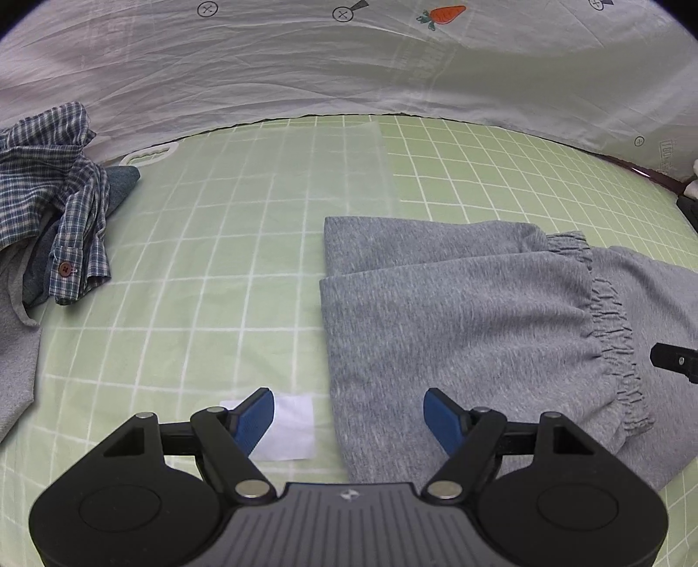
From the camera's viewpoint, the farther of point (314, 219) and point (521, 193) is point (521, 193).
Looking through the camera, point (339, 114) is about 16 inches away.
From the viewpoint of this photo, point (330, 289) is 8 inches away.
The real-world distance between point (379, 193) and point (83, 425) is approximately 13 inches.
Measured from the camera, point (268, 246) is 10 inches away.
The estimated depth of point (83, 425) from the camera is 7 inches.
